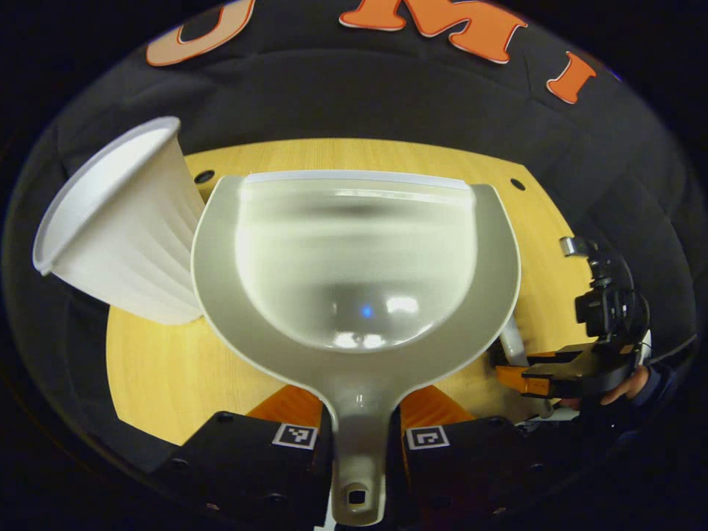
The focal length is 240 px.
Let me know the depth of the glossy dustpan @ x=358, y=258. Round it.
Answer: The camera is 6 inches from the glossy dustpan @ x=358, y=258.
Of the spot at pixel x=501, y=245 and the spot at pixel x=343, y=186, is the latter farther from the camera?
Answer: Yes
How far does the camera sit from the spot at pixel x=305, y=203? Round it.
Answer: It's 6 inches away.
